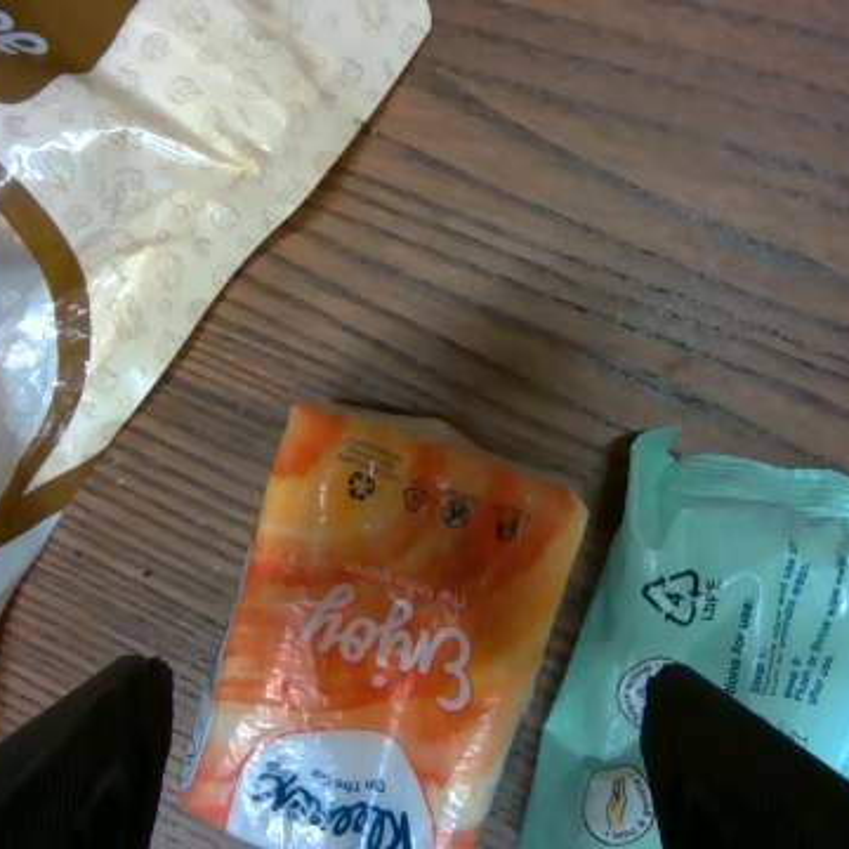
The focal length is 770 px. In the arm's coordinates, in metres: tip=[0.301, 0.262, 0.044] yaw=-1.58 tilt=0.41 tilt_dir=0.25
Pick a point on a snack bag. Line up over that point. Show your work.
Snack bag: pixel (413, 534)
Where the gripper would land: (429, 632)
Error right in the picture ~ -0.003 m
Error up in the picture ~ 0.016 m
Picture right, in the arm's axes = (cos(yaw), sin(yaw)) = (cos(-1.58), sin(-1.58)) = (-0.009, -1.000)
Picture up, in the arm's axes = (-sin(yaw), cos(yaw)) = (1.000, -0.009)
Move = error right * picture right + error up * picture up = -0.003 * (-0.009, -1.000) + 0.016 * (1.000, -0.009) = (0.016, 0.003) m
Goal = tip + move = (0.301, 0.262) + (0.016, 0.003) = (0.317, 0.265) m
Length of the move = sqrt(0.016**2 + 0.003**2) = 0.016 m
Lined up to begin with (within 0.02 m)? 0.016 < 0.02, so yes
